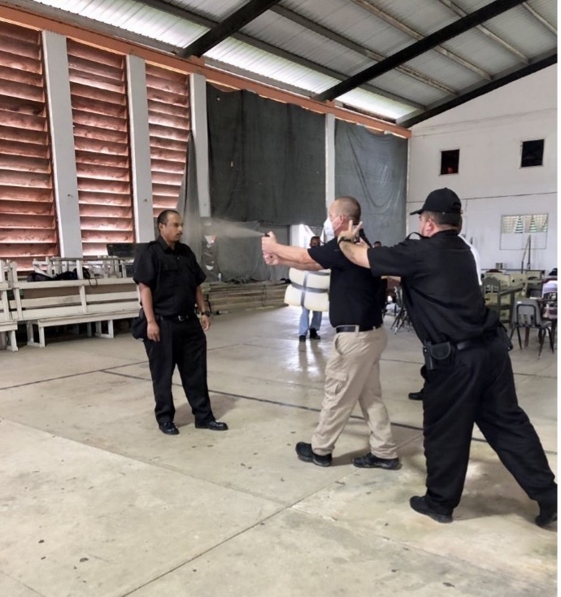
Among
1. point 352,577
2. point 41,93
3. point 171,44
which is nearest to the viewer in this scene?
point 352,577

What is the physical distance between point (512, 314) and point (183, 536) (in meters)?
5.86

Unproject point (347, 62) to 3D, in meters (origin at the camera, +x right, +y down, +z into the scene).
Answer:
(1.79, -6.30, 13.48)

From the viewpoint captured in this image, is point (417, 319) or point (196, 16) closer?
point (417, 319)

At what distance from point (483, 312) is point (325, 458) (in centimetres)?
135

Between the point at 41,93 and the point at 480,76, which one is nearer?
the point at 41,93

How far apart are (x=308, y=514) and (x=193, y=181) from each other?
389 inches

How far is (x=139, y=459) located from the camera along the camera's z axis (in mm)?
3221

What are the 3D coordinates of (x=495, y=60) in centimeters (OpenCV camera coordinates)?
(641, -709, 1508)

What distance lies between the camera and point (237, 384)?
5.14 m

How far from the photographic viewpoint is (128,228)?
10375 mm

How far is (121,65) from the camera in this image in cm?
1000

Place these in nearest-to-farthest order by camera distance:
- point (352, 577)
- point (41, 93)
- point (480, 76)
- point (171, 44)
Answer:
point (352, 577), point (41, 93), point (171, 44), point (480, 76)

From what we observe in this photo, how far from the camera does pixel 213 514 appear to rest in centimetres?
252

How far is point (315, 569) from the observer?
2.06m

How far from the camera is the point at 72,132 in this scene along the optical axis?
9227 mm

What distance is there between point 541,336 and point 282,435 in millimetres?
4408

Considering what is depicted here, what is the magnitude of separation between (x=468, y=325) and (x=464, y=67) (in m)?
15.4

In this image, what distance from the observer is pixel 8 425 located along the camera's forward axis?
12.8 feet

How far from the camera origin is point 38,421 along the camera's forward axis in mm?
3990

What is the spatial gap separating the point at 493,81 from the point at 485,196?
3.58 meters

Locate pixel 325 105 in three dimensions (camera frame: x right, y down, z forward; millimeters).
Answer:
(1320, -5649, 14789)
